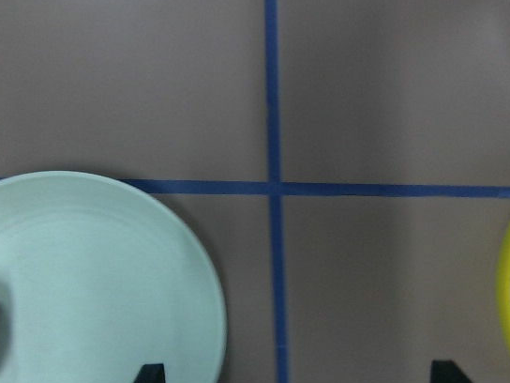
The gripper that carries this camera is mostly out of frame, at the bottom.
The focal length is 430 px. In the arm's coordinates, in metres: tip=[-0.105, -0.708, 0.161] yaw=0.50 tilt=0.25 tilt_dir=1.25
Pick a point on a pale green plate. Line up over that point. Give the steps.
Pale green plate: pixel (103, 283)
Spot straight below the gripper: (239, 309)
Gap right in the picture ≈ -0.094 m
Gap up in the picture ≈ 0.022 m
Picture right, in the arm's axes = (cos(yaw), sin(yaw)) = (cos(0.50), sin(0.50)) = (0.878, 0.479)
Picture up, in the arm's axes = (-sin(yaw), cos(yaw)) = (-0.479, 0.878)
Move = gap right × picture right + gap up × picture up = -0.094 × (0.878, 0.479) + 0.022 × (-0.479, 0.878) = (-0.093, -0.026) m
New position = tip + move = (-0.105, -0.708) + (-0.093, -0.026) = (-0.198, -0.734) m
Length of the move = √((-0.093)² + (-0.026)²) = 0.097 m
Lined up before moving (within 0.02 m)? 0.097 ≥ 0.02, so no
